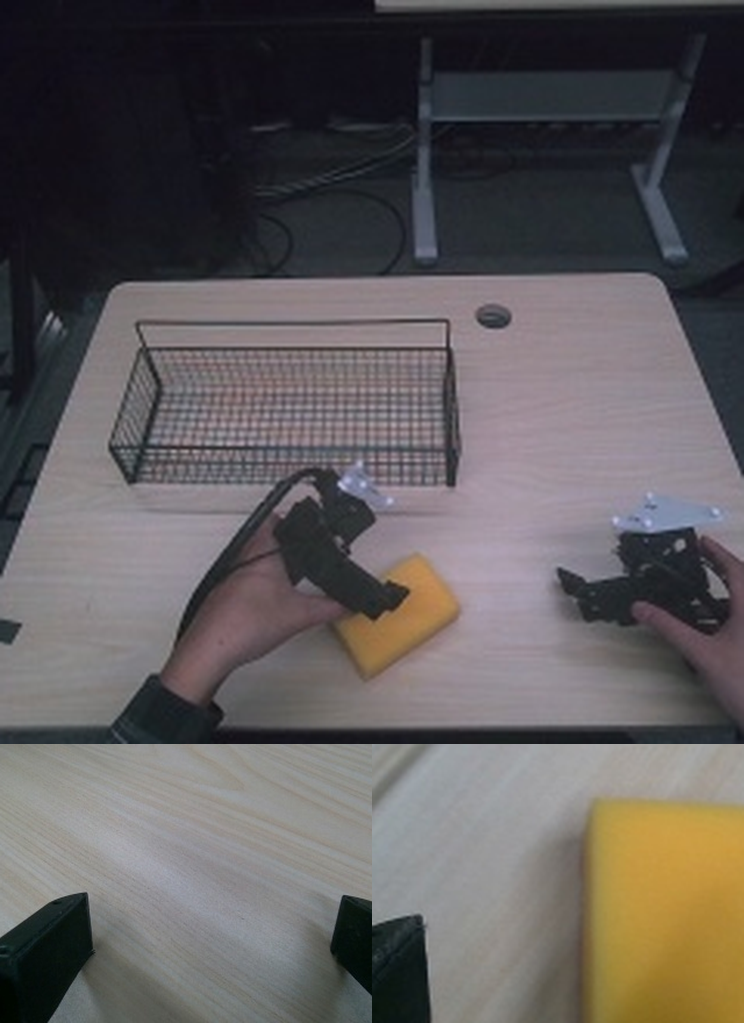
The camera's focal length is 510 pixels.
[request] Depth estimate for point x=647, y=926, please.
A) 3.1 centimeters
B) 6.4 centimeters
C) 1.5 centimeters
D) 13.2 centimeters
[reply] D) 13.2 centimeters
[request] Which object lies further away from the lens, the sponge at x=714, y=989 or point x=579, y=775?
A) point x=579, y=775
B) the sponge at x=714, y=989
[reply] A) point x=579, y=775
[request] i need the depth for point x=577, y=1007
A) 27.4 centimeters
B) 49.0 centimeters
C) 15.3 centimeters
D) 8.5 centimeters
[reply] C) 15.3 centimeters
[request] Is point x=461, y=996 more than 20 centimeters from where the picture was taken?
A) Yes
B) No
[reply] B) No
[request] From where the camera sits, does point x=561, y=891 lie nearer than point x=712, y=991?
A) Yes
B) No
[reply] B) No
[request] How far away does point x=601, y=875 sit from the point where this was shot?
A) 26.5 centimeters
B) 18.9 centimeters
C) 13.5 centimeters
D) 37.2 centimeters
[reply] C) 13.5 centimeters
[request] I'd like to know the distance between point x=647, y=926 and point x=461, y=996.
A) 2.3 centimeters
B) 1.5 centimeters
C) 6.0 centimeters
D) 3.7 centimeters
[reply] C) 6.0 centimeters
